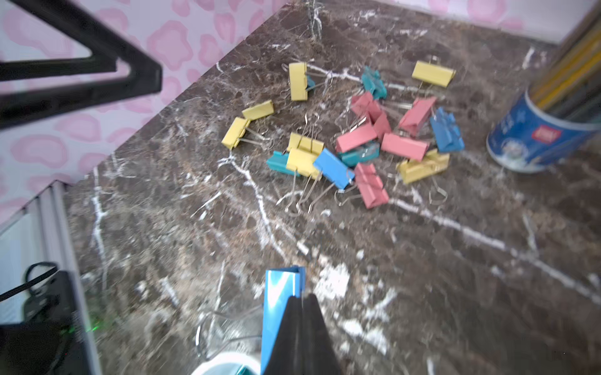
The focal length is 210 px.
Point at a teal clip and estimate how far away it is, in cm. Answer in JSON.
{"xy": [366, 152], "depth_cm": 27.5}
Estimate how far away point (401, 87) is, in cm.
32.3
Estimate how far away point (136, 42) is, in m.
0.41
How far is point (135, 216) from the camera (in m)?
0.35
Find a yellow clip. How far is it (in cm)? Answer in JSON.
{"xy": [414, 169], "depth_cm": 24.7}
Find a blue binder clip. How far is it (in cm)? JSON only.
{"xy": [449, 141], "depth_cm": 25.1}
